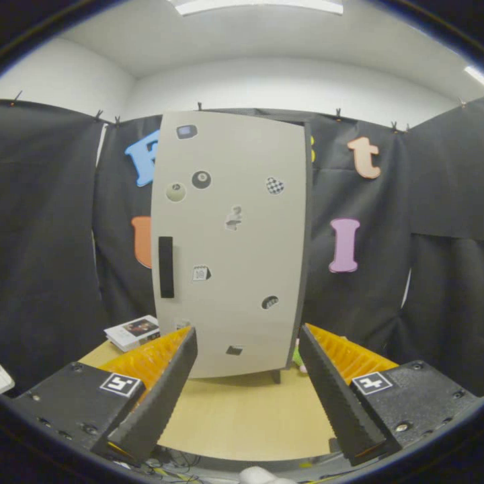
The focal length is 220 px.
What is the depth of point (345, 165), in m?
1.014
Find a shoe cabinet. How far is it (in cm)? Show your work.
Pixel: (236, 242)
Opposite edges: (151, 242), (308, 250)
Size in the image = sqrt((308 - 151)^2 + (250 - 242)^2) = 157 px
Real size: about 37.3 cm
Distance = focal length * real size / size in the image = 220 * 37.3 / 157 = 52.3 cm
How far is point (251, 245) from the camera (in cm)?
50.6
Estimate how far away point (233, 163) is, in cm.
46.2
